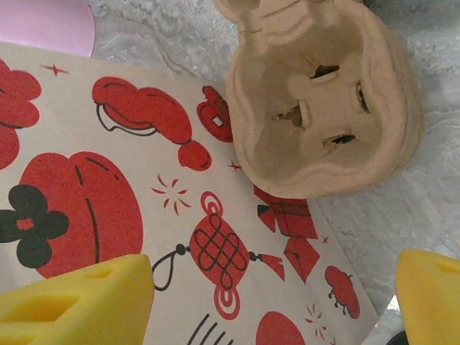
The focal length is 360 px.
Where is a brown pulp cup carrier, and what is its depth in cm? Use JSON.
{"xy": [325, 103], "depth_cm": 23.9}
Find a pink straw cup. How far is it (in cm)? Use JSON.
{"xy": [14, 11], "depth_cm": 38.3}
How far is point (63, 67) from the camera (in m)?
0.17
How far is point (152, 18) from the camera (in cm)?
39.9
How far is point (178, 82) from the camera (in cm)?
23.5
